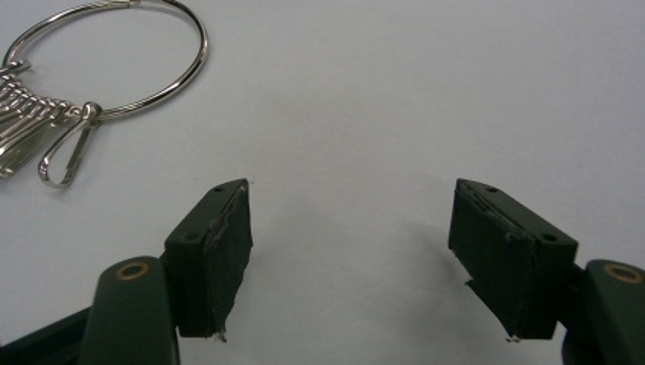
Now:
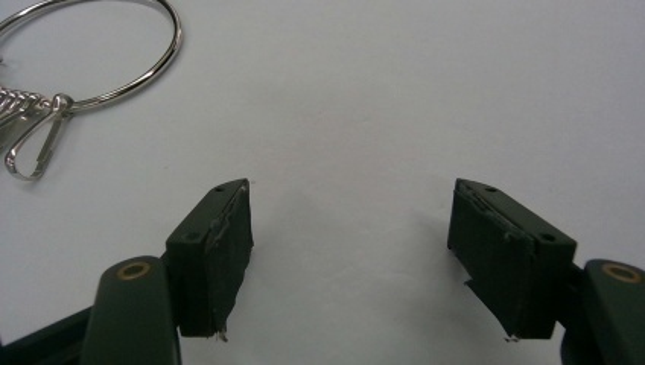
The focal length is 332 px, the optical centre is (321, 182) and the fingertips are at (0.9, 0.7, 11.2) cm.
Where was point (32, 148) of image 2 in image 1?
[63, 156]
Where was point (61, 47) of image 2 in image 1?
[88, 55]
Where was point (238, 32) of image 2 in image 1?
[263, 44]
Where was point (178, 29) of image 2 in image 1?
[204, 40]
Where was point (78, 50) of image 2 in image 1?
[105, 58]
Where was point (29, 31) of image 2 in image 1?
[57, 37]
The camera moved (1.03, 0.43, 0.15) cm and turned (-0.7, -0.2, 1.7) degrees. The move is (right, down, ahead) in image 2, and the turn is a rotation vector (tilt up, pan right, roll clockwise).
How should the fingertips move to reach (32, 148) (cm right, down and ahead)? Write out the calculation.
In image 1: (63, 156)
Lens distortion: small
With the camera's turn undone = (63, 156) rotated by (0.7, 0.2, -1.7) degrees = (64, 160)
Shift in x = 64 − 32 = 32 px
Pixels from centre = 64 − 321 = -257 px
Depth = (focal length × move right − pixels from centre × move ahead) / shift = (332 × 1.03 − (-257) × 0.15) / 32 = (341.96 − (-38.55)) / 32 = 380.51 / 32 = 11.9 cm
Right of the camera = (x − centre x) × depth / focal length = (32 − 321) × 11.9 / 332 = -10.4 cm
Down from the camera = (y − centre y) × depth / focal length = (148 − 182) × 11.9 / 332 = -1.2 cm
Offset = (right, down, depth) − fingertips = (-10.4, -1.2, 11.9) − (0.9, 0.7, 11.2) = (-11.3, -1.9, 0.7) cm
Between the fingers? no
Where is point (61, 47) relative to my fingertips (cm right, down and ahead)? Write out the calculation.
In image 1: (88, 55)
Lens distortion: small
With the camera's turn undone = (88, 55) rotated by (0.7, 0.2, -1.7) degrees = (85, 58)
Shift in x = 85 − 61 = 24 px
Pixels from centre = 85 − 321 = -236 px
Depth = (focal length × move right − pixels from centre × move ahead) / shift = (332 × 1.03 − (-236) × 0.15) / 24 = (341.96 − (-35.4)) / 24 = 377.36 / 24 = 15.7 cm
Right of the camera ≈ -12.5 cm
Down from the camera ≈ -6.4 cm
Offset = (right, down, depth) − fingertips = (-12.5, -6.4, 15.7) − (0.9, 0.7, 11.2) = (-13.4, -7.1, 4.5) cm
Between the fingers? no
